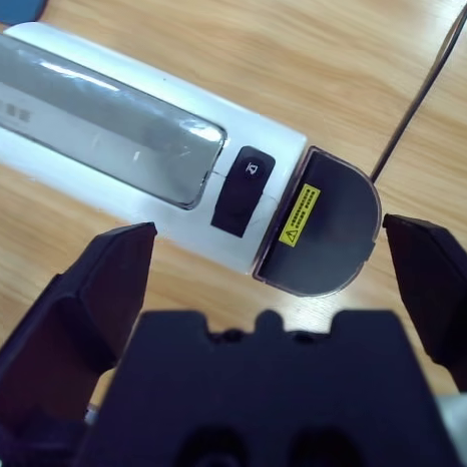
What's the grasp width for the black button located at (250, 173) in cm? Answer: 2.0 cm
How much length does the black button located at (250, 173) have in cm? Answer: 4.7 cm
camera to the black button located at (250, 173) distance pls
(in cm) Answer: 15.9 cm
